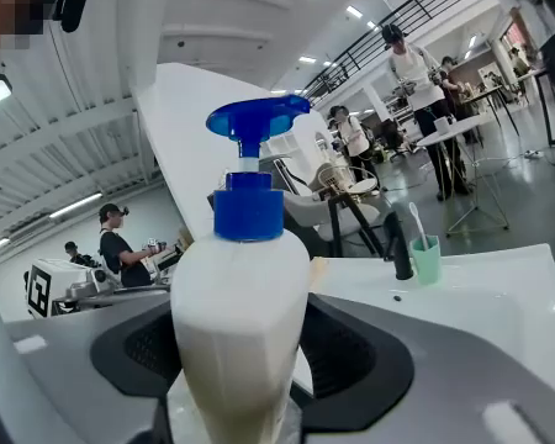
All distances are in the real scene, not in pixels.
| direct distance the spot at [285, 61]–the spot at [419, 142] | 438.6 centimeters |
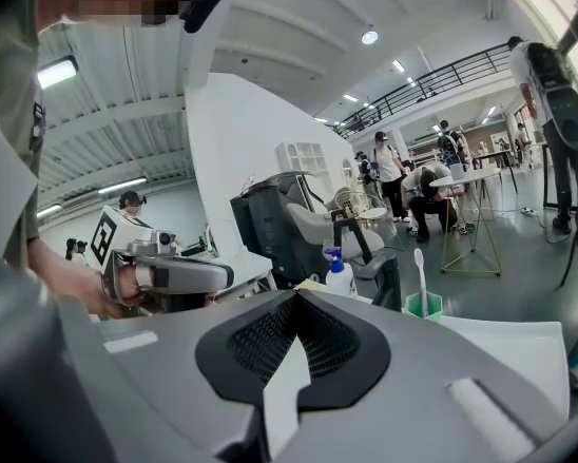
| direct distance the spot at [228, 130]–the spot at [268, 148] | 73.8 centimeters |
